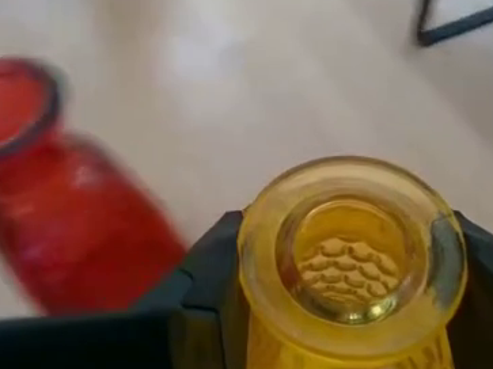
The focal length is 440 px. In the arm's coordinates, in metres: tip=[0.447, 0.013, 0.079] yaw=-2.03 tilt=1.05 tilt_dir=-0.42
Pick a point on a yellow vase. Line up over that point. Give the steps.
Yellow vase: pixel (351, 284)
Where the gripper would land: (342, 244)
Offset right in the picture ~ 0.001 m
Offset up in the picture ~ -0.015 m
Picture right, in the arm's axes = (cos(yaw), sin(yaw)) = (cos(-2.03), sin(-2.03)) = (-0.443, -0.896)
Picture up, in the arm's axes = (-sin(yaw), cos(yaw)) = (0.896, -0.443)
Move = offset right * picture right + offset up * picture up = 0.001 * (-0.443, -0.896) + (-0.015) * (0.896, -0.443) = (-0.014, 0.006) m
Target = tip + move = (0.447, 0.013) + (-0.014, 0.006) = (0.433, 0.019) m
Distance to move = sqrt((-0.014)**2 + 0.006**2) = 0.015 m
Lined up before the move (within 0.02 m)? 0.015 < 0.02, so yes
